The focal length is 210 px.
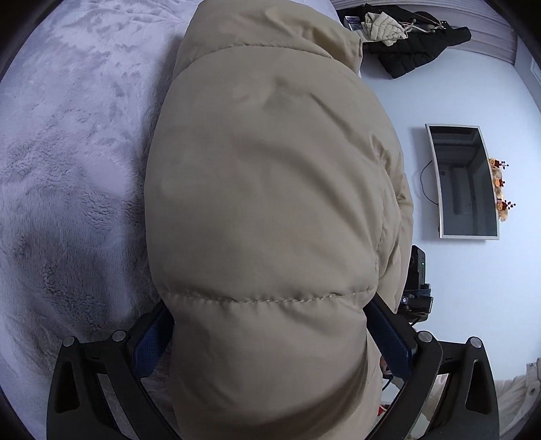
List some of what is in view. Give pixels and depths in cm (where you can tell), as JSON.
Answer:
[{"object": "puffy tan jacket", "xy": [271, 203], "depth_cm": 7.0}, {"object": "fuzzy lavender bedspread", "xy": [68, 169]}]

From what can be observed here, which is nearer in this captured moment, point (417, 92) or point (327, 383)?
point (327, 383)

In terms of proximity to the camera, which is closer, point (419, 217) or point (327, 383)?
point (327, 383)

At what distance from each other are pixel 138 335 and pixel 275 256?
2.53 inches

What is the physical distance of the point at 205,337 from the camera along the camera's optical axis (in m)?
0.07

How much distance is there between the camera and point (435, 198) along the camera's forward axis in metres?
1.02

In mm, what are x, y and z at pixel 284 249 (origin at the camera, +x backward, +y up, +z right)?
(-69, -5, 4)

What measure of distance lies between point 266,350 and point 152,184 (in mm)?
77

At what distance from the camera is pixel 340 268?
2.96 inches

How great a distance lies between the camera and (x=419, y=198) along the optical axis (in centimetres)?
108.6

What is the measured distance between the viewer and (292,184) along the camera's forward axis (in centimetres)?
7.2

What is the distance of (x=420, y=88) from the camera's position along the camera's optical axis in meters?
1.03

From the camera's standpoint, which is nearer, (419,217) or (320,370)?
(320,370)

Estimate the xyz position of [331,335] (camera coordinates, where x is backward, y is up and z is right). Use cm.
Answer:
(-7.4, -4.0, 2.3)

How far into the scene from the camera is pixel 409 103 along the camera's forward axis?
3.619ft

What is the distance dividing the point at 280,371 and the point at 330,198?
67mm

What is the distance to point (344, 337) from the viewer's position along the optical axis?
7.7 cm

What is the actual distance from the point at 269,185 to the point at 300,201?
0.01m
